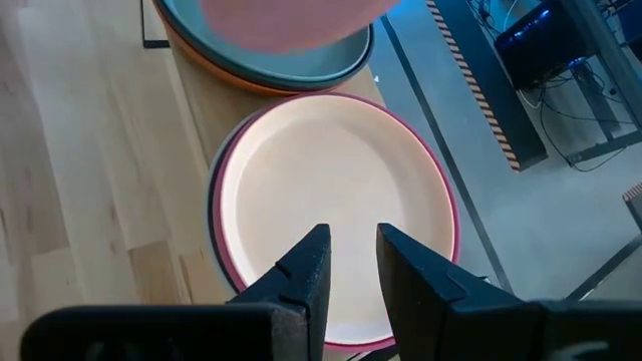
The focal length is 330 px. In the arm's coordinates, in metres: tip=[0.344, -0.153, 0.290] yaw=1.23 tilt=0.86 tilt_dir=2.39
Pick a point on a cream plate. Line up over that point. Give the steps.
Cream plate: pixel (336, 202)
Going straight down, the gripper lands at: (224, 295)
Gap right in the image ≈ 0.054 m
Gap up in the image ≈ 0.062 m
Image right, in the arm's axes = (cos(yaw), sin(yaw)) = (cos(1.23), sin(1.23)) = (0.334, 0.942)
Image up, in the arm's axes = (-sin(yaw), cos(yaw)) = (-0.942, 0.334)
Move = gap right × image right + gap up × image up = 0.054 × (0.334, 0.942) + 0.062 × (-0.942, 0.334) = (-0.040, 0.072) m
New position = tip + move = (0.344, -0.153) + (-0.040, 0.072) = (0.304, -0.081) m
Distance to move = √((-0.040)² + 0.072²) = 0.082 m
Lined up before moving (within 0.02 m)? 0.082 ≥ 0.02, so no
